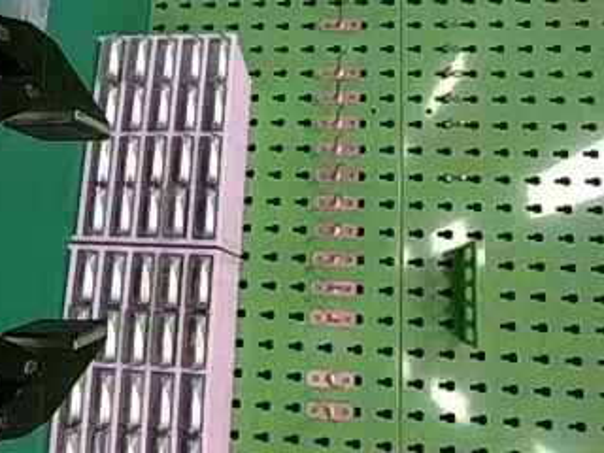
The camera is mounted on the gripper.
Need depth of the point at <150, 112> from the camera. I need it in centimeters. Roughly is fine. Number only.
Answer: 60
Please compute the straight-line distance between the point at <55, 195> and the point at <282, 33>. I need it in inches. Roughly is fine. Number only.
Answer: 20
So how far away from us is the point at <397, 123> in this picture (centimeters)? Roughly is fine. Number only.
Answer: 75
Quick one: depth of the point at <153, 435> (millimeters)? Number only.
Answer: 526
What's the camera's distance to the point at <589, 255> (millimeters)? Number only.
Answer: 695
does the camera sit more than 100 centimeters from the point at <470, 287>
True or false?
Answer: False.
